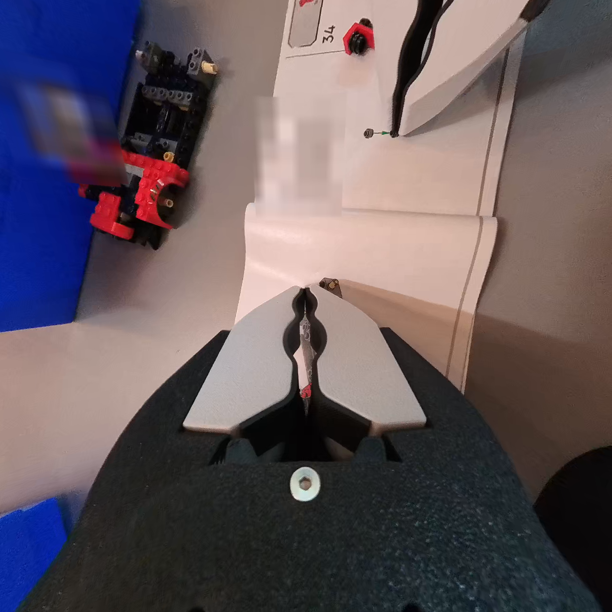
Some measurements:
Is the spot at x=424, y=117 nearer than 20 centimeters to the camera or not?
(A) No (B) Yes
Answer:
(B)
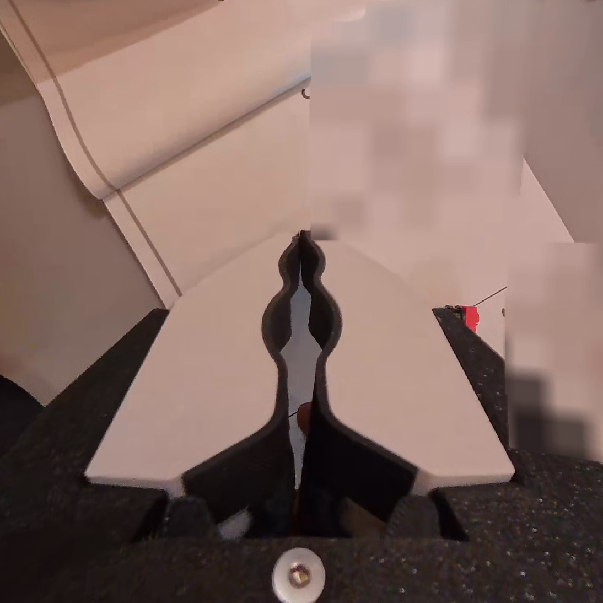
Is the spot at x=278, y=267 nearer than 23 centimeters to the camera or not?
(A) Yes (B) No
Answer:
(A)
